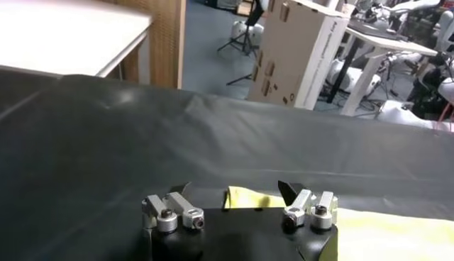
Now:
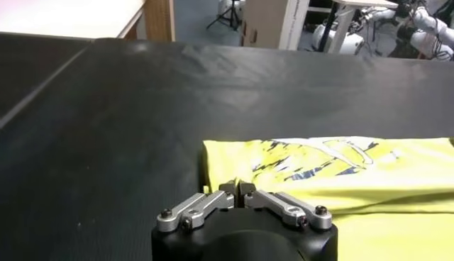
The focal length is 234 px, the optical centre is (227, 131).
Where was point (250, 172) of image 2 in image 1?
out of view
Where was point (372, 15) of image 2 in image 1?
[396, 58]
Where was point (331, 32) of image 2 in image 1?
[350, 69]
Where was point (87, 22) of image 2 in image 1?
[66, 45]
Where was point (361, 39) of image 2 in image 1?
[378, 79]
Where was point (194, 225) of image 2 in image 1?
moved
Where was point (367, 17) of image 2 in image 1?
[390, 58]
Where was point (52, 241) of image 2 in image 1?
out of view
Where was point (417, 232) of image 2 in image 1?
out of view
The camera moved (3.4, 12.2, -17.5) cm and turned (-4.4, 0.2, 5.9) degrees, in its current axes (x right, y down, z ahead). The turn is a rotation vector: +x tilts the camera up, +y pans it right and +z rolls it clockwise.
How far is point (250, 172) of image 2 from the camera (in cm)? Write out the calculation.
In image 1: out of view, so can't triangulate
Depth by eye ≈ 26.8 cm
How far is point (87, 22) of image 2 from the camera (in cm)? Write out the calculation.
In image 1: (66, 45)
Lens distortion: small
With the camera's turn undone = (66, 45) rotated by (4.4, -0.2, -5.9) degrees = (51, 42)
Shift in x = 51 - 87 = -36 px
Pixels from centre = 51 - 227 = -176 px
Depth = (focal length × move right - pixels from centre × move ahead) / shift = (234 × 3.4 - (-176) × (-17.5)) / (-36) = (795.6 - 3080) / (-36) = -2284.4 / (-36) = 63.5 cm
